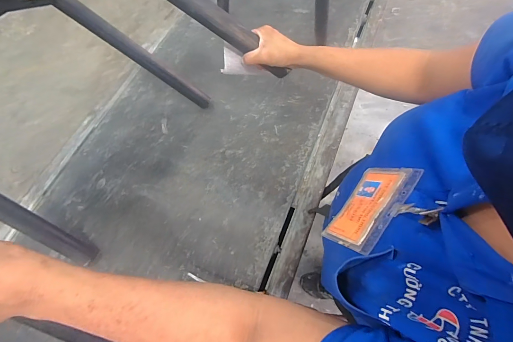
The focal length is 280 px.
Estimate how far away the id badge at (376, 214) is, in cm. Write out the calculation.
Edges: (404, 168), (347, 247)
True span ≈ 10.3 cm
Span in the image = √((404 - 347)² + (247 - 168)²) = 97 px
Distance = focal length × true span / span in the image = 280 × 10.3 / 97 = 29.7 cm
